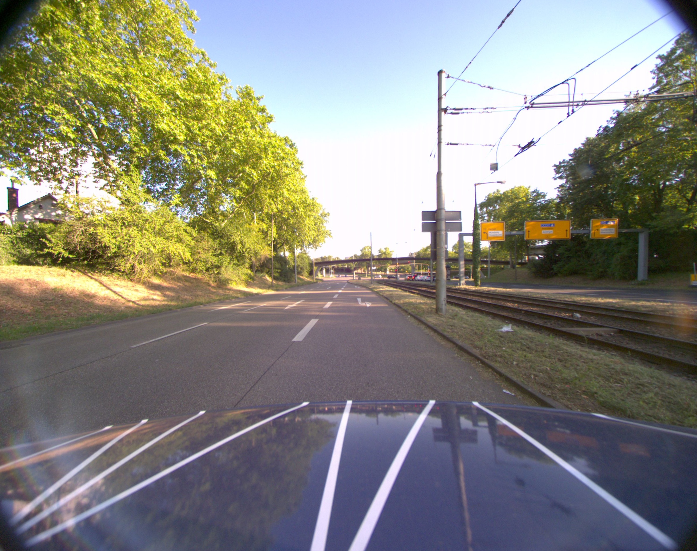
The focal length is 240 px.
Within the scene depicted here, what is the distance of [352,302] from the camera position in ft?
48.7

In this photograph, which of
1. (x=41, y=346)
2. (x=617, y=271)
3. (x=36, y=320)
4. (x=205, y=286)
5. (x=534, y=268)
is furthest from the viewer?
(x=534, y=268)

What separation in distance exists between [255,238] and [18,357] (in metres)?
21.7

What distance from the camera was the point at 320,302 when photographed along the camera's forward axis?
50.9 feet

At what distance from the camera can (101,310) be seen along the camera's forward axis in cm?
1124

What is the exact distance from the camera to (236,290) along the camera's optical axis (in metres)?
24.4

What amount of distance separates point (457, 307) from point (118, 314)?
51.7 feet

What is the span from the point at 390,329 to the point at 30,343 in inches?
402

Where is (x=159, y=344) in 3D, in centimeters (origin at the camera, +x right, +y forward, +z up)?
(-512, 657, -177)

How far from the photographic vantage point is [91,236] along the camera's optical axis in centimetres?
1544

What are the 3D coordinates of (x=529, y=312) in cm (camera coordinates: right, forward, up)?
(746, 1015, -141)

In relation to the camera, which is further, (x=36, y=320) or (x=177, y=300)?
(x=177, y=300)

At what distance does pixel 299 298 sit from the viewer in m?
19.2

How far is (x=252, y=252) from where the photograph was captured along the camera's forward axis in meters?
25.2

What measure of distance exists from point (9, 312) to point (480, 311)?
18097 mm

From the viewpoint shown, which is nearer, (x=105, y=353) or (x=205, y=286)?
(x=105, y=353)

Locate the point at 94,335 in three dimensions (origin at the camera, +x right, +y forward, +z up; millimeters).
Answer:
(-8324, 7968, -1859)

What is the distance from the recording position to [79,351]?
20.1 ft

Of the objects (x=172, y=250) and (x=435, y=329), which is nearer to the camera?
(x=435, y=329)

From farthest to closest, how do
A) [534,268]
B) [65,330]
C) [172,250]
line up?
1. [534,268]
2. [172,250]
3. [65,330]

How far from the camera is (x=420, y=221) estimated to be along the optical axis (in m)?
8.26

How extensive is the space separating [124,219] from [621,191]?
45.5 metres

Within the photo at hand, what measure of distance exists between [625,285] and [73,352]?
42.1 meters
